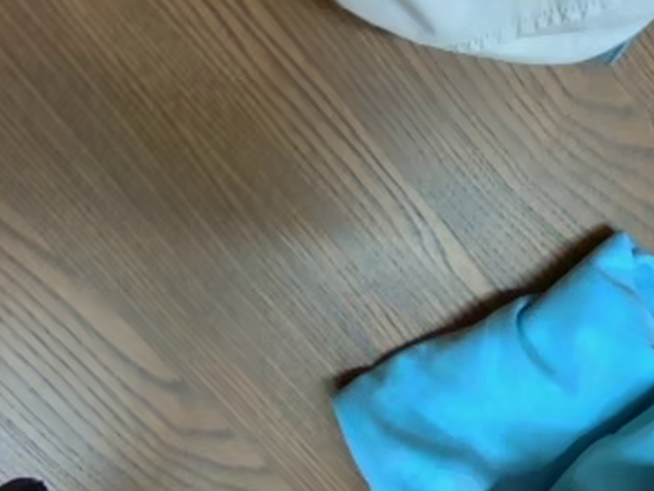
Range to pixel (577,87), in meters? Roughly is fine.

0.38

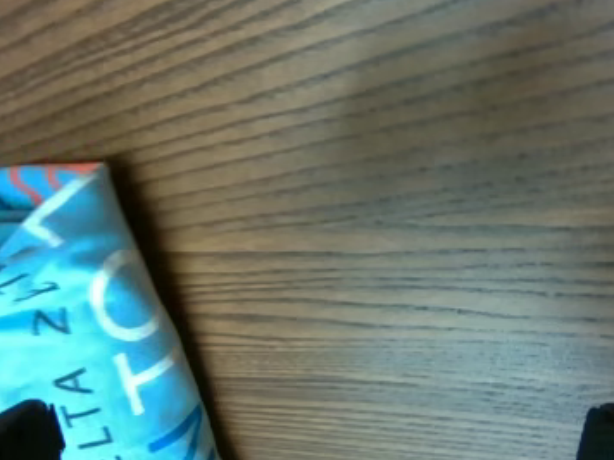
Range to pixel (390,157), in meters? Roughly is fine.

0.20

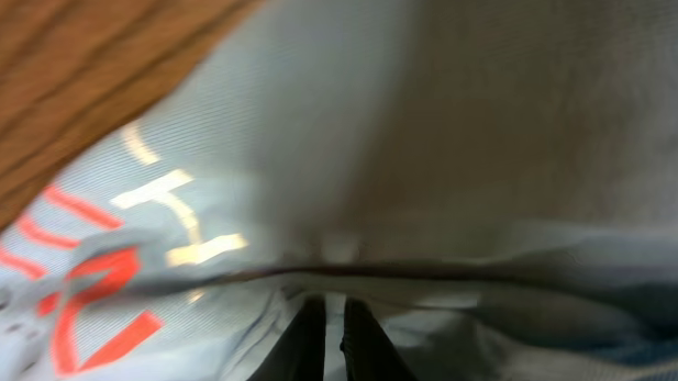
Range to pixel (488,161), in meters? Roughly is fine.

0.08

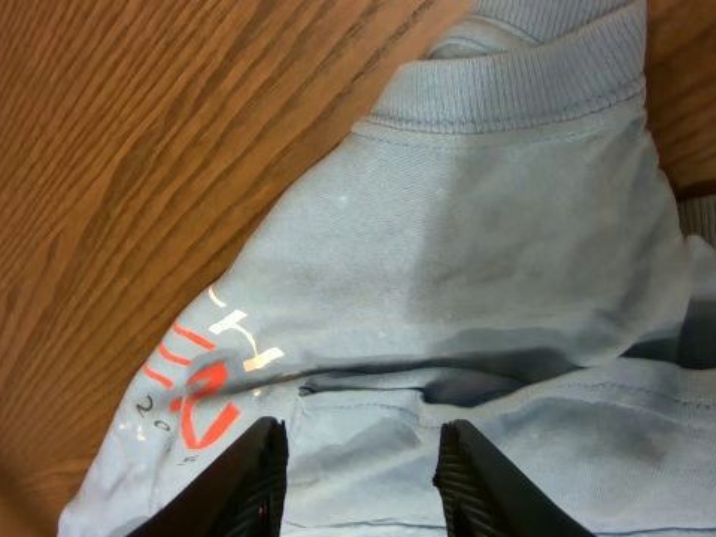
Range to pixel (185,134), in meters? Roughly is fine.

0.19

